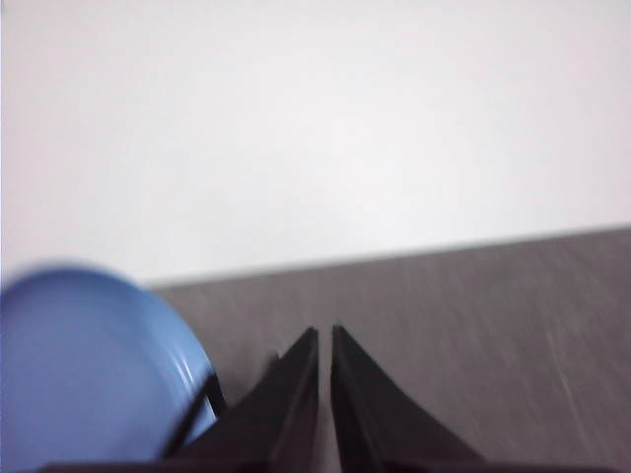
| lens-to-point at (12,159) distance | 726 millimeters. |
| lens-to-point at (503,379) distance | 391 millimeters. |
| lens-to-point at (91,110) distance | 690 millimeters. |
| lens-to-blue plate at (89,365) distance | 333 millimeters. |
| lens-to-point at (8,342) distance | 311 millimeters. |
